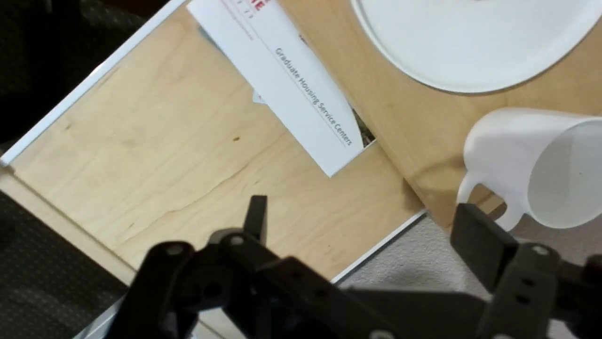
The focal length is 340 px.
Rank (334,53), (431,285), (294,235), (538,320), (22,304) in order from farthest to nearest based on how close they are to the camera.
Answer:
(22,304) > (431,285) > (294,235) > (334,53) > (538,320)

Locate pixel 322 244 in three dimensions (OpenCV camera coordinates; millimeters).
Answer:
(26, 87, 410)

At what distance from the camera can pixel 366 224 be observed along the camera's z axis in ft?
1.345

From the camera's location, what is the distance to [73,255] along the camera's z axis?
3.661 feet

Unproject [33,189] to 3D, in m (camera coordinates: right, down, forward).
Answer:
(-0.263, 0.018, 0.340)

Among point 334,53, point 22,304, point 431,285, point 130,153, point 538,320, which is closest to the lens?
point 538,320

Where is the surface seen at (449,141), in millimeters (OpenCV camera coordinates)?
(152, -31, 355)

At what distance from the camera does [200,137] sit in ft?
1.144

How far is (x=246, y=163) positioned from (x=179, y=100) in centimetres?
9.0

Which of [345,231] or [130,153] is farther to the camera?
[345,231]

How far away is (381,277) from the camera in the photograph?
0.453 metres

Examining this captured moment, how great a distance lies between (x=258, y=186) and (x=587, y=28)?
13.43 inches

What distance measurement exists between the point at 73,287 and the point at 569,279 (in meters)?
1.391

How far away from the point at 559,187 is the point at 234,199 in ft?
1.016

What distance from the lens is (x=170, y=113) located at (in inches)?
13.28

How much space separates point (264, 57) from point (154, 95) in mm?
111

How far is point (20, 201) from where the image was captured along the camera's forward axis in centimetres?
33.8

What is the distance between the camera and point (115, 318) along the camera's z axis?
8.1cm

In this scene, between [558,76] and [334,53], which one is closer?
[334,53]

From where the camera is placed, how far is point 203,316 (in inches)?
16.57

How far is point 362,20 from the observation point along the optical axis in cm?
28.8

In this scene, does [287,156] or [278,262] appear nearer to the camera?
[278,262]

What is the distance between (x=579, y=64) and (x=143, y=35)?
1.386 ft
